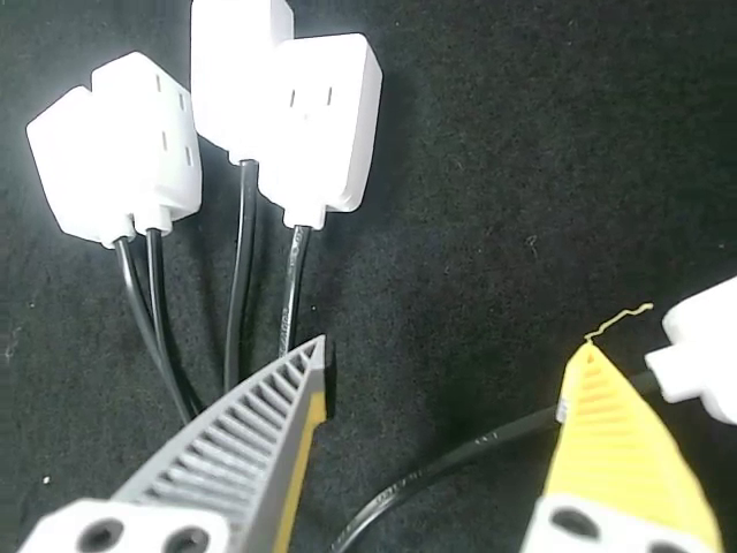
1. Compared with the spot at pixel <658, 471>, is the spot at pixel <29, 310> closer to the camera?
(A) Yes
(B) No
(B) No
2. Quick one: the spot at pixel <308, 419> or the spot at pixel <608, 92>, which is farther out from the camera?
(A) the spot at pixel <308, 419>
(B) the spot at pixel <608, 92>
(B) the spot at pixel <608, 92>
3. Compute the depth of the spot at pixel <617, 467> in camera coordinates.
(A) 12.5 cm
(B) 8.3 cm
(B) 8.3 cm
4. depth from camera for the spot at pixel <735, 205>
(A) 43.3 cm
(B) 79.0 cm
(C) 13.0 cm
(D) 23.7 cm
(C) 13.0 cm
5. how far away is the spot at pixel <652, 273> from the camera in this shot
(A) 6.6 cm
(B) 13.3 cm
(B) 13.3 cm
